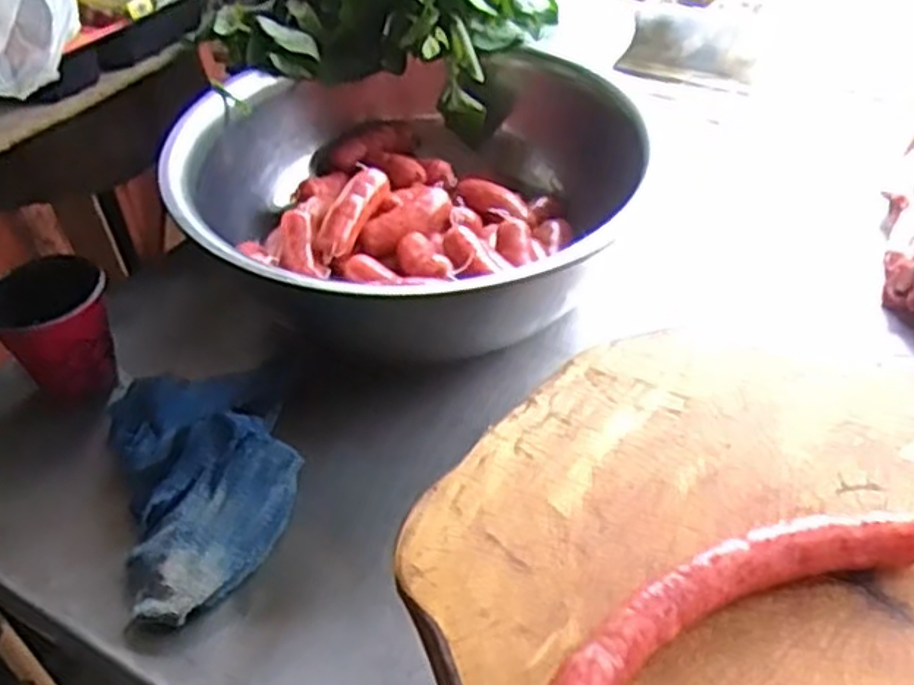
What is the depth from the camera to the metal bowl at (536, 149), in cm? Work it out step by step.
Opposite edges: (160, 198), (653, 152)
Real span across the line of sight ≈ 40.9 cm
Span in pixels = √((653 - 160)² + (198 - 152)²) = 495 px
Focal length ≈ 910 px
Distance from the camera = focal length × real span / span in pixels = 910 × 40.9 / 495 = 75.2 cm
